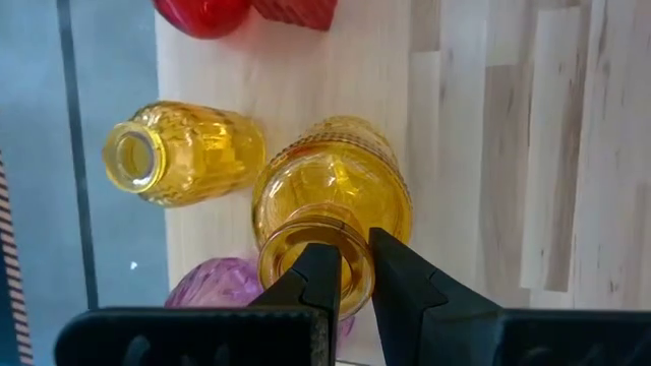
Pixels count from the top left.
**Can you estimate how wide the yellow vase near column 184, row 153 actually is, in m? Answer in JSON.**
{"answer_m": 0.059}

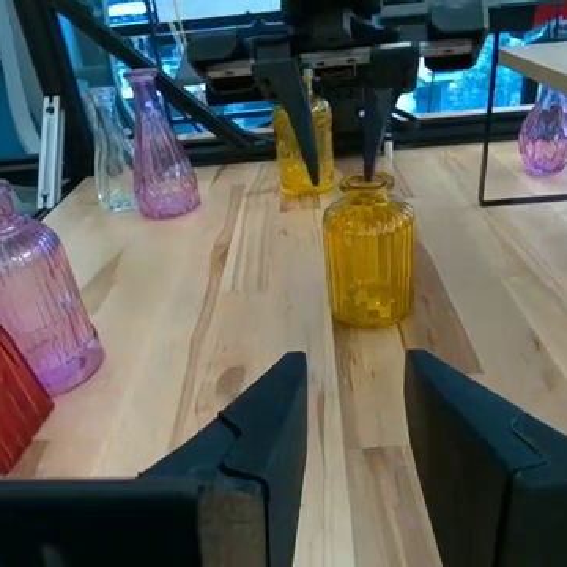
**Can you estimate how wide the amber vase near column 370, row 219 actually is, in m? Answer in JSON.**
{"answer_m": 0.057}

